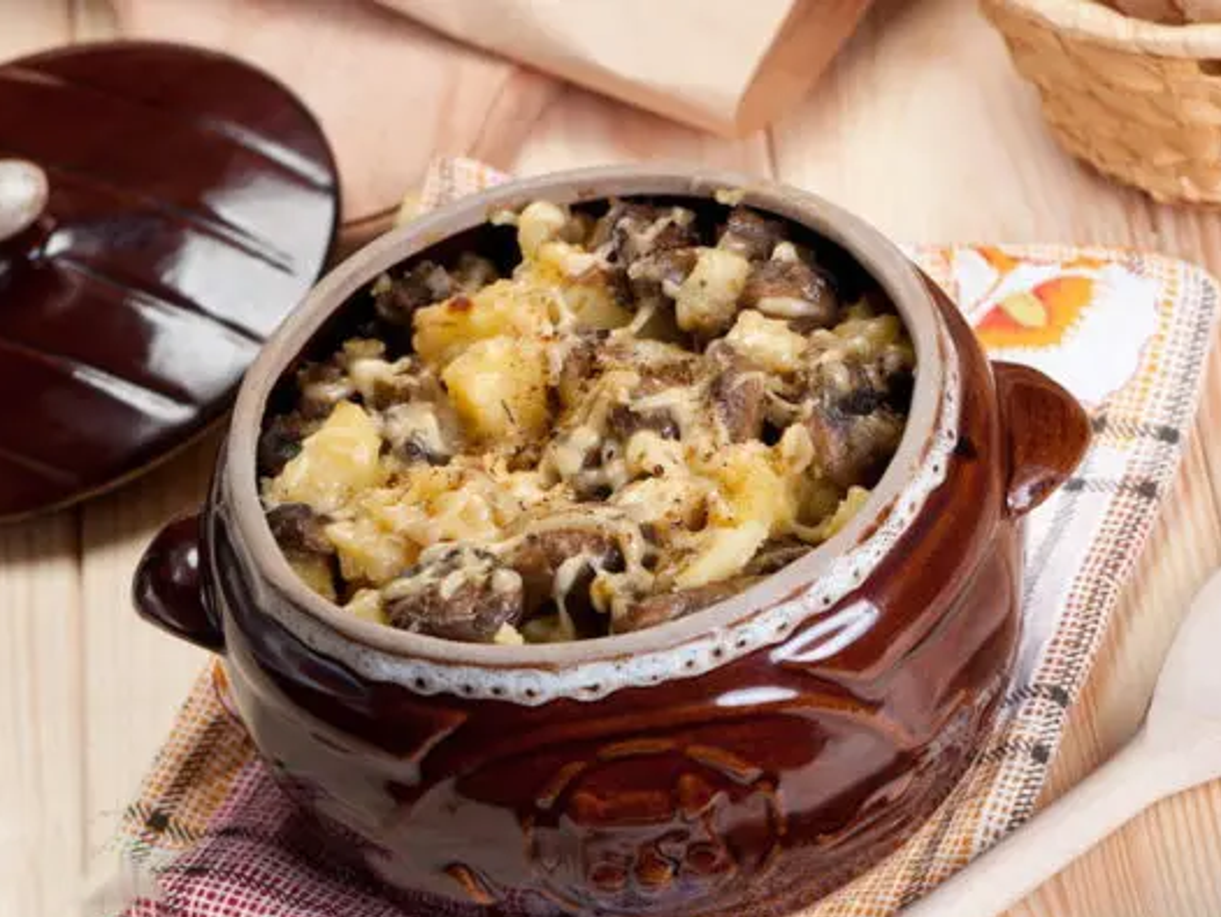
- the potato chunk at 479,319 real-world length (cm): 2.7
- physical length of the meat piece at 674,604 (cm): 2.6
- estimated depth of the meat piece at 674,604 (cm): 55.5
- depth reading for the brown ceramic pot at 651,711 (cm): 55.1
